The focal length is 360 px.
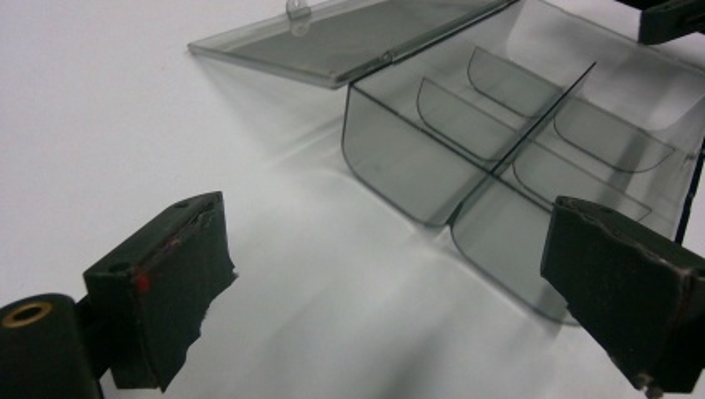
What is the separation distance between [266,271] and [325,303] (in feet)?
0.08

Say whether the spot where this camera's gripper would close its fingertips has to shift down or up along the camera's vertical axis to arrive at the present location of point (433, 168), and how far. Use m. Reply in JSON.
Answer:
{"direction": "up", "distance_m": 0.018}

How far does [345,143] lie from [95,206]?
10.4cm

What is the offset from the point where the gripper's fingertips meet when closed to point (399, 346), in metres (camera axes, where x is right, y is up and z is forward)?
(0.006, -0.044, 0.010)

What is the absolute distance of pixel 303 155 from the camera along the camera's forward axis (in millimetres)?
175

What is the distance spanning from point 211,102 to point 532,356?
18.6 cm

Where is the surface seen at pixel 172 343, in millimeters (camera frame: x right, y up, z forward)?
(-34, -28, 68)

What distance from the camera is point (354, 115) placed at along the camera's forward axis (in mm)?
147

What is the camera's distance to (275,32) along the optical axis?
246mm

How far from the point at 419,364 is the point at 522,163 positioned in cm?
12.3

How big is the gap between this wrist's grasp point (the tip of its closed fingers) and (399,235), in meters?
0.04

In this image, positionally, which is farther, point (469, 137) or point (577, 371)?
point (469, 137)

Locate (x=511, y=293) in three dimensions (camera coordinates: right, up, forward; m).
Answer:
(0.064, -0.038, 0.142)

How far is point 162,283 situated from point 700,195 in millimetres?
269

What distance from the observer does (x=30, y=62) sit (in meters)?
0.19

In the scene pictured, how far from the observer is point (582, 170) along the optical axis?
197mm

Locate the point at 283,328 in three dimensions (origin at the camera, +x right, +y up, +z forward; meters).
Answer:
(-0.023, -0.044, 0.121)

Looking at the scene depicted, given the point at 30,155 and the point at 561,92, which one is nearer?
the point at 30,155

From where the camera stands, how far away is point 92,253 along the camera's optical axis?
0.420 feet

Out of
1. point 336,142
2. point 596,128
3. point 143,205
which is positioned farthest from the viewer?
point 596,128

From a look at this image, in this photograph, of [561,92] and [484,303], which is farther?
[561,92]

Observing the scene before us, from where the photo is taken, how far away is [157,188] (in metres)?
0.15

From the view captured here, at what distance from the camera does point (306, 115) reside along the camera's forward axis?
194 mm

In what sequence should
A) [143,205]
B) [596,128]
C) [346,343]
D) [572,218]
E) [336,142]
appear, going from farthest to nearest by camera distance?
[596,128]
[336,142]
[143,205]
[346,343]
[572,218]

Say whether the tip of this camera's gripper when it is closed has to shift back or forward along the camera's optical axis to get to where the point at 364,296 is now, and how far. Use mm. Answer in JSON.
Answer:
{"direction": "forward", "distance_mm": 20}

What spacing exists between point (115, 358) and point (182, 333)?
12 mm

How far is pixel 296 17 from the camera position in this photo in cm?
26.6
